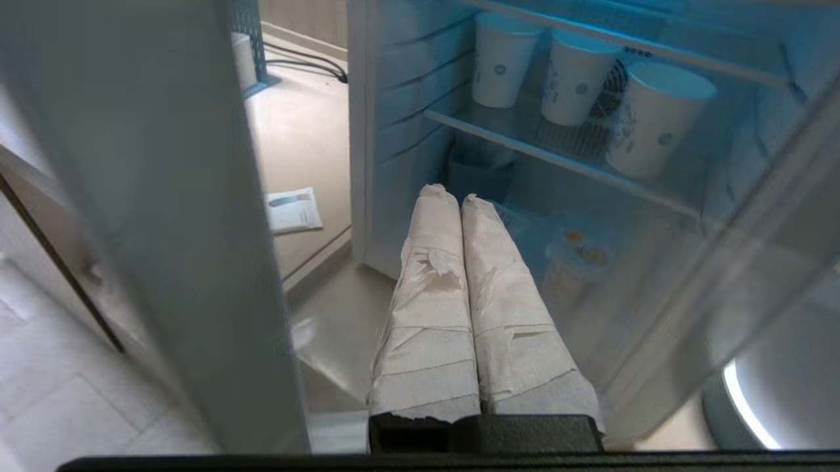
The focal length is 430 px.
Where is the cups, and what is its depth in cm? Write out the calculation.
Location: (577, 75)
Edge pixels: (563, 125), (588, 37)
Span in pixels = √((588 - 563)² + (125 - 37)²) = 91 px
True span ≈ 8.9 cm
Depth = focal length × true span / span in pixels = 430 × 8.9 / 91 = 42.1 cm
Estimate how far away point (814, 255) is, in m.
0.232
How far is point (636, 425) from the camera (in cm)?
37.6
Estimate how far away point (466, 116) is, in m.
0.504
